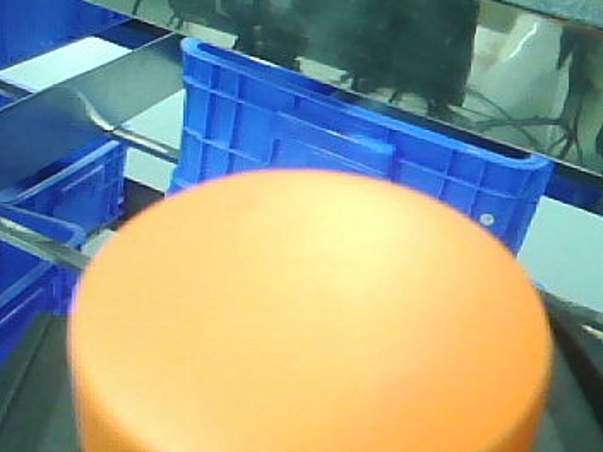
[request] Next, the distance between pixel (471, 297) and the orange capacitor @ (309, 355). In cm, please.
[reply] 2 cm
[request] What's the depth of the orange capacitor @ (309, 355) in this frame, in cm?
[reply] 8 cm
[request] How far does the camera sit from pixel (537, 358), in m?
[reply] 0.09 m
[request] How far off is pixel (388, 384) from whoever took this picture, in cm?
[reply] 8 cm
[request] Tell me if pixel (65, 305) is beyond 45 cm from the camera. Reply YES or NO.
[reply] YES
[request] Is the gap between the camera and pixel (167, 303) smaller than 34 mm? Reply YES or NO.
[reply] NO
